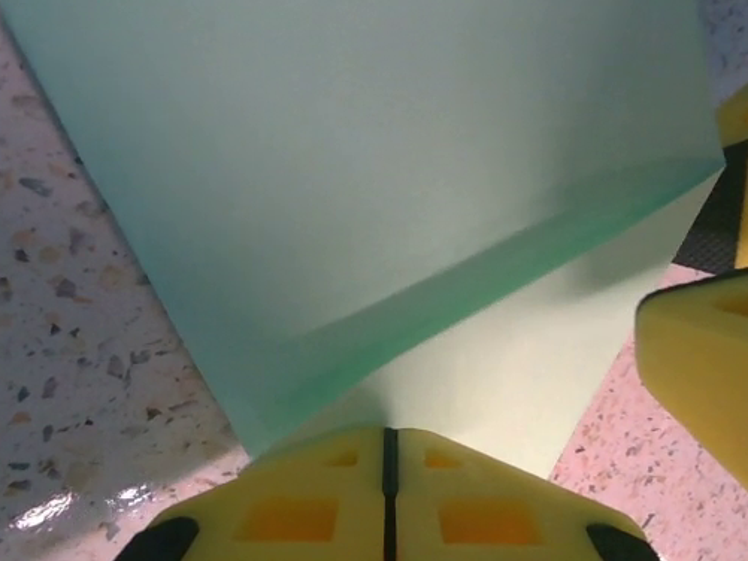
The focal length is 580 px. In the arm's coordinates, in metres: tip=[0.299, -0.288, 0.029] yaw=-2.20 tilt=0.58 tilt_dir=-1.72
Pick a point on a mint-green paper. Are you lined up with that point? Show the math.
Mint-green paper: at (351, 109)
Spot straight below the gripper: (343, 409)
Gap right in the image ≈ -0.002 m
Gap up in the image ≈ 0.054 m
Image right, in the arm's axes = (cos(yaw), sin(yaw)) = (cos(-2.20), sin(-2.20)) = (-0.589, -0.808)
Image up, in the arm's axes = (-sin(yaw), cos(yaw)) = (0.808, -0.589)
Move = gap right · image right + gap up · image up = -0.002 · (-0.589, -0.808) + 0.054 · (0.808, -0.589) = (0.045, -0.030) m
Target = tip + move = (0.299, -0.288) + (0.045, -0.030) = (0.344, -0.318) m
Length of the move = √(0.045² + (-0.030)²) = 0.054 m
Lined up (within 0.02 m)? 0.054 ≥ 0.02, so no
